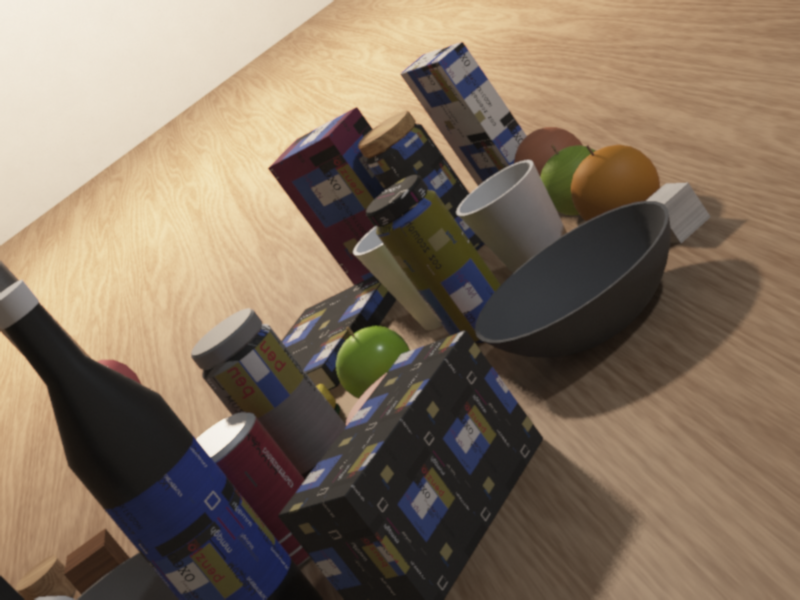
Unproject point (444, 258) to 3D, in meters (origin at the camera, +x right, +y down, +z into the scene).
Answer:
(0.037, -0.034, 1.308)

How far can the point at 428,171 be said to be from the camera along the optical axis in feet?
5.07

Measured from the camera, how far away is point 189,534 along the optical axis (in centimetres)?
102.9

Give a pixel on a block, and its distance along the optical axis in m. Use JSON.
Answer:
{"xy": [681, 209], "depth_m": 1.248}

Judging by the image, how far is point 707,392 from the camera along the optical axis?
3.288 ft

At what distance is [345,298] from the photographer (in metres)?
1.63

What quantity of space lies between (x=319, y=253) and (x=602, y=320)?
0.89m

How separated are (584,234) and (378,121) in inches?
49.96

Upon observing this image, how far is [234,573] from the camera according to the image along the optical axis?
40.97 inches

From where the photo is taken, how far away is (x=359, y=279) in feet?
5.46

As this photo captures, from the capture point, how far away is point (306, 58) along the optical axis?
149.27 inches

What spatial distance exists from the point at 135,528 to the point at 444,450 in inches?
8.19

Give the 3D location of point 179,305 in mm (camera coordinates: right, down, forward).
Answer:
(-314, 8, 2251)

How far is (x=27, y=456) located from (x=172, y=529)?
3.492 feet

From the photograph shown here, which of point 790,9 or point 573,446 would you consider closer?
point 573,446

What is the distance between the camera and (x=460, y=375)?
1.05m

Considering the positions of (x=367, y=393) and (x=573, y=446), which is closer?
(x=573, y=446)

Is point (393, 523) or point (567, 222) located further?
point (567, 222)

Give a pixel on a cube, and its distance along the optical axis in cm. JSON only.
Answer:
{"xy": [93, 560], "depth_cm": 136.2}
